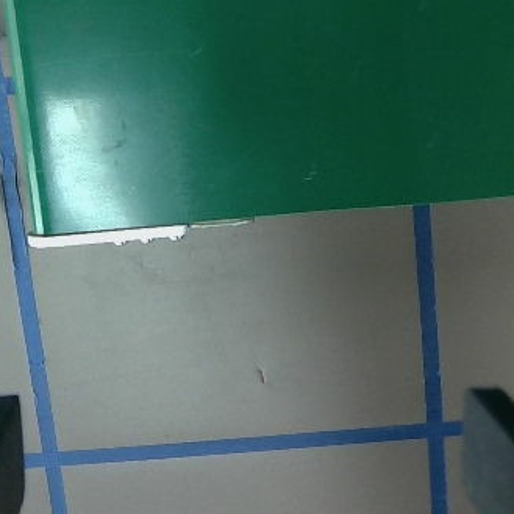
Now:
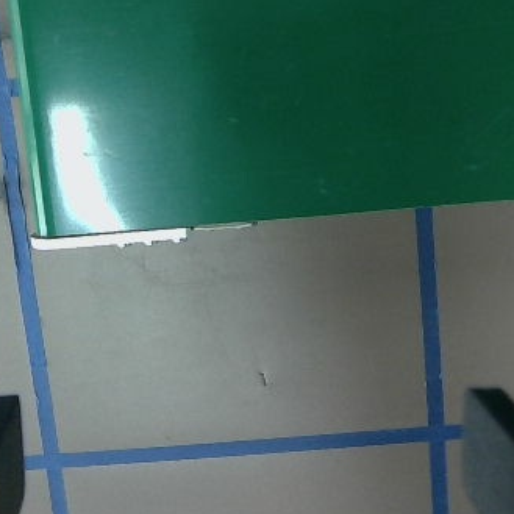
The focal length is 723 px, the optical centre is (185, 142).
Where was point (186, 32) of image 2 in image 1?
[182, 29]
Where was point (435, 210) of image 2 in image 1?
[432, 207]
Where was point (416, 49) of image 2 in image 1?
[412, 45]
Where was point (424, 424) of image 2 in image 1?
[422, 421]
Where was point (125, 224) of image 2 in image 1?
[122, 221]
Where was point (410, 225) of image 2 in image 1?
[407, 223]
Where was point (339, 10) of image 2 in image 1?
[335, 6]
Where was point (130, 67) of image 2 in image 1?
[126, 65]
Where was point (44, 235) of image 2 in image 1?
[41, 233]
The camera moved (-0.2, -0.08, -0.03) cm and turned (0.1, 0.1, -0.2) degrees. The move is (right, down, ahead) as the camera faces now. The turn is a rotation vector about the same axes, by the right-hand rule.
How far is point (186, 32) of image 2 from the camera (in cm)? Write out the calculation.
In image 1: (182, 29)
Lens distortion: small
With the camera's turn undone = (182, 29) rotated by (-0.1, -0.1, 0.2) degrees = (181, 30)
Disparity in x = 181 - 186 = -5 px, too small to triangulate
Estimated depth ≈ 34.9 cm
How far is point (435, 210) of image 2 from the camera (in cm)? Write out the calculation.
In image 1: (432, 207)
Lens distortion: small
With the camera's turn undone = (432, 207) rotated by (-0.1, -0.1, 0.2) degrees = (430, 209)
Disparity in x = 430 - 435 = -5 px, too small to triangulate
Estimated depth ≈ 42.4 cm
